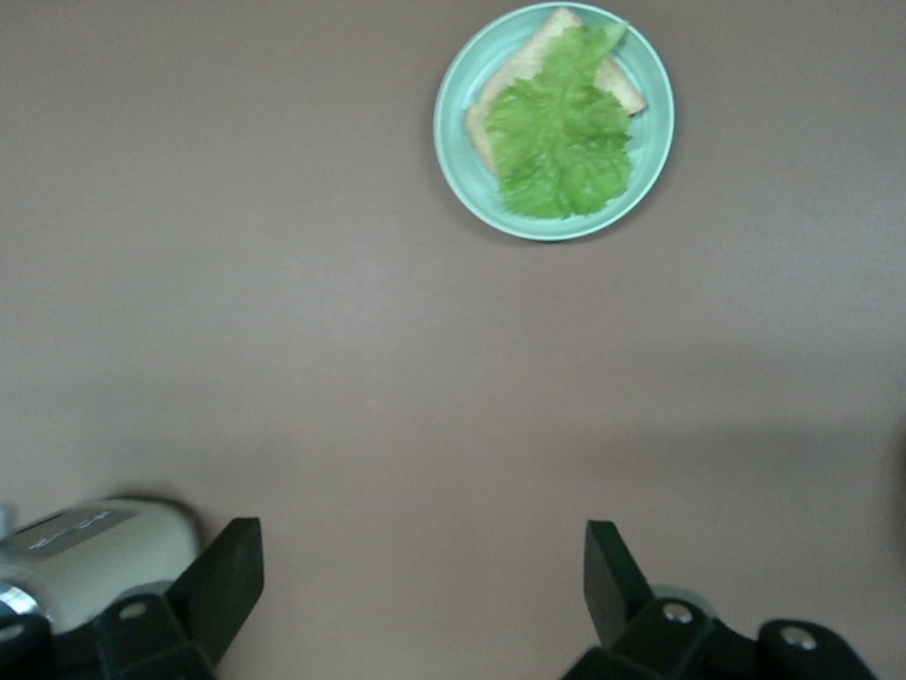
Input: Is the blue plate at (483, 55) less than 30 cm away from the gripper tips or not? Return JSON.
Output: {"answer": false}
